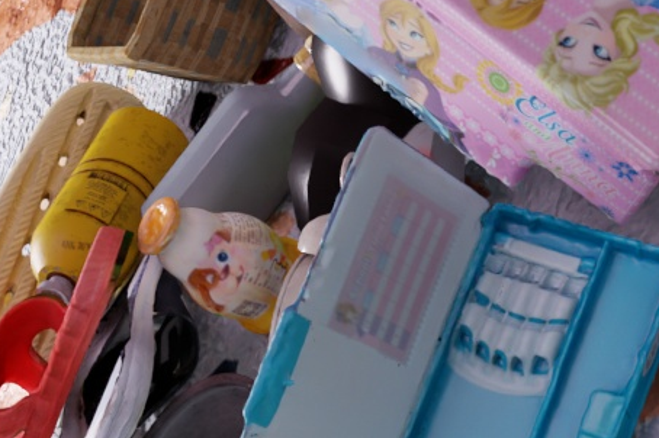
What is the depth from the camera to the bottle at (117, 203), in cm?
92.0
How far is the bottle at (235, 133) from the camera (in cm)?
84.7
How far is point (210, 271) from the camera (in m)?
0.756
